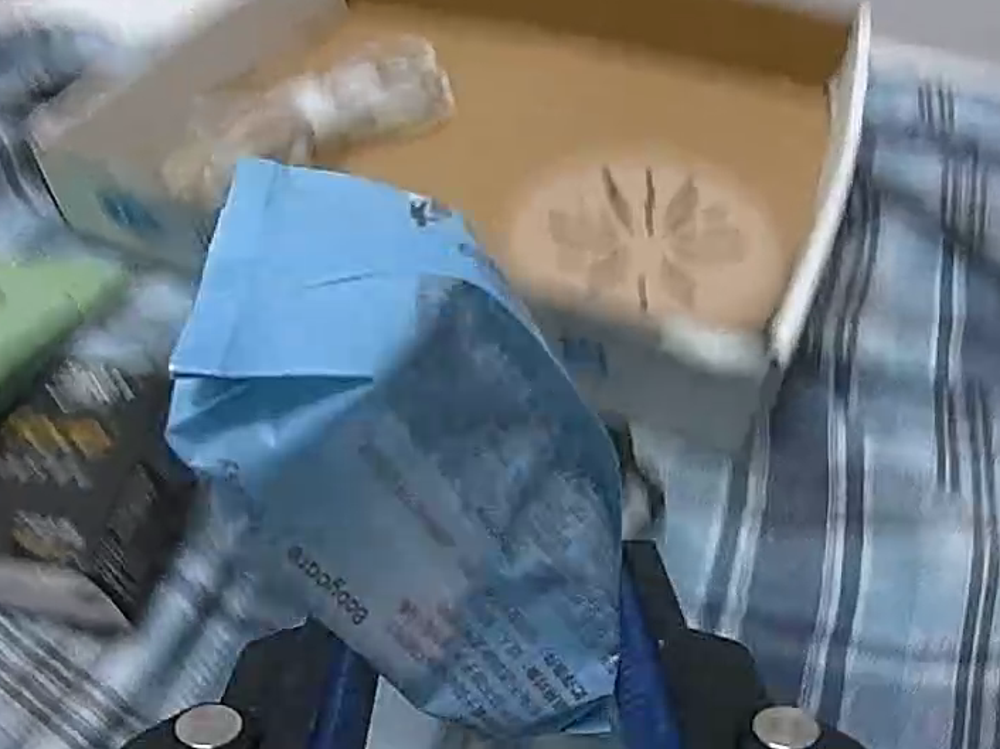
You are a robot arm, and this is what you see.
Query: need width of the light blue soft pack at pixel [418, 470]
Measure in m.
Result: 0.037 m
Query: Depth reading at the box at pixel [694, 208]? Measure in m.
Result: 0.247 m
